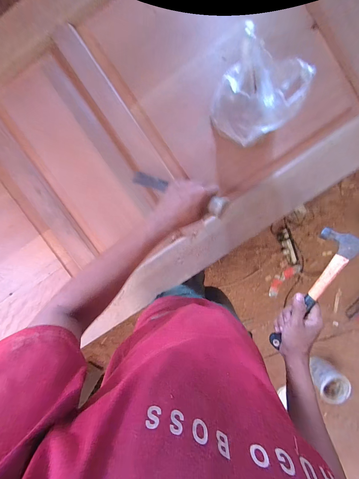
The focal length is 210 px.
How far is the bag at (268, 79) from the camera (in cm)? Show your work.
Edge pixels: (254, 24), (212, 125)
Real size: about 24.4 cm
Size in pixels = sqrt((254 - 212)^2 + (125 - 24)^2) = 109 px
Distance from the camera = focal length * real size / size in pixels = 210 * 24.4 / 109 = 47.0 cm
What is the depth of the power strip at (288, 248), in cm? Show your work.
Edge pixels: (281, 228), (294, 265)
Real size: about 24.7 cm
Size in pixels = sqrt((294 - 281)^2 + (265 - 228)^2) = 39 px
Distance from the camera = focal length * real size / size in pixels = 210 * 24.7 / 39 = 133.0 cm
